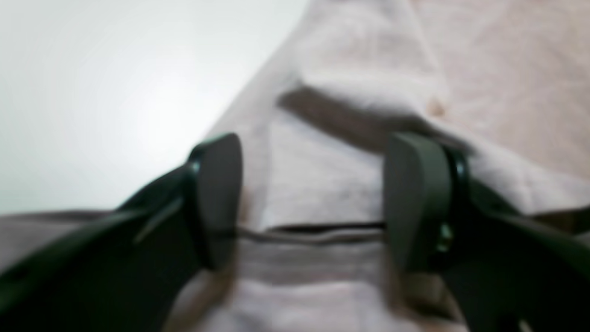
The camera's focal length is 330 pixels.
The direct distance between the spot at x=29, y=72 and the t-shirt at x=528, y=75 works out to 0.27m.
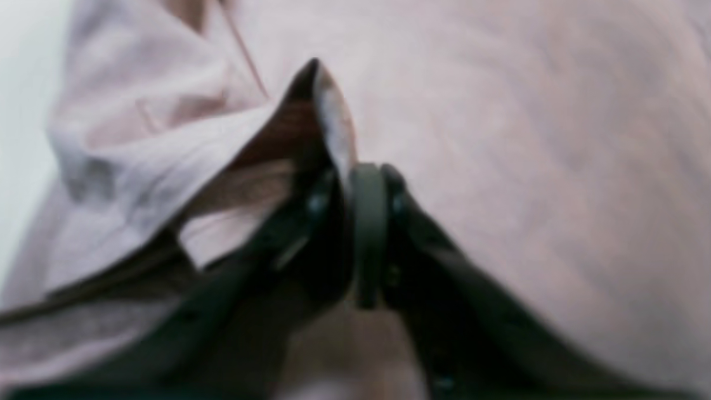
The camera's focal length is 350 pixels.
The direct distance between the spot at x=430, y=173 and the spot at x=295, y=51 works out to 0.10m.
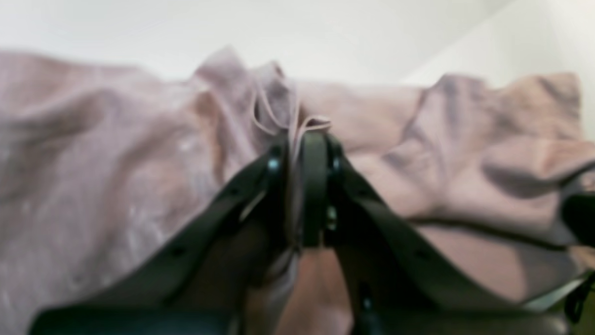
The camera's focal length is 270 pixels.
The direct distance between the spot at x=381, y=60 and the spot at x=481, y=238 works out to 0.16m.
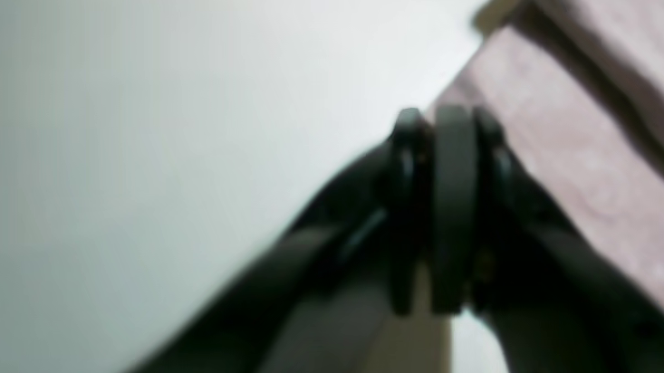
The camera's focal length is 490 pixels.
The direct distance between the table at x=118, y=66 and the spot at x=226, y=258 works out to 0.05m.
